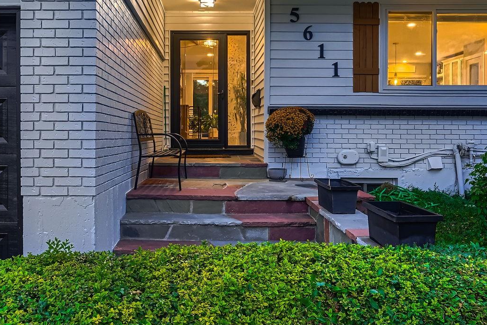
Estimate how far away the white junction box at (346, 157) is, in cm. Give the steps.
Opposite edges: (336, 157), (359, 157)
Real size ≈ 31.6 cm
Size in the image = 359 − 336 = 23 px
Focal length ≈ 330 px
Distance = focal length × real size ÷ size in the image = 330 × 31.6 ÷ 23 = 453.4 cm
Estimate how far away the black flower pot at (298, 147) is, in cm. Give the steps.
Opposite edges: (301, 137), (301, 157)
Real size ≈ 27.6 cm
Size in the image = 157 − 137 = 20 px
Distance = focal length × real size ÷ size in the image = 330 × 27.6 ÷ 20 = 455.4 cm
